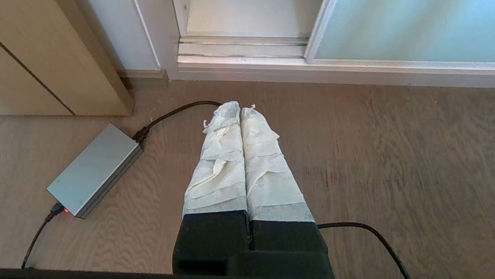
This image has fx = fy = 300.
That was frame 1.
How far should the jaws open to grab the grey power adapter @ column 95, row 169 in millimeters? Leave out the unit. 110
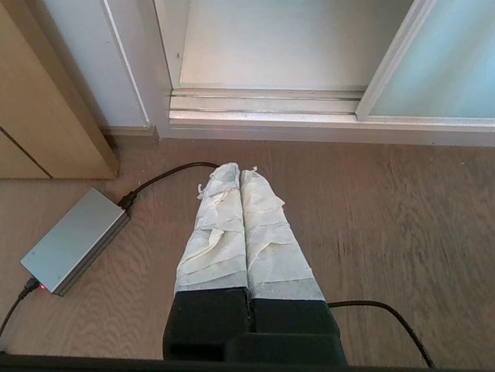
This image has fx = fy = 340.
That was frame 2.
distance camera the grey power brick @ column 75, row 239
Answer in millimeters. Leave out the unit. 690
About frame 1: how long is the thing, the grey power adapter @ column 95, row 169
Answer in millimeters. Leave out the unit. 211
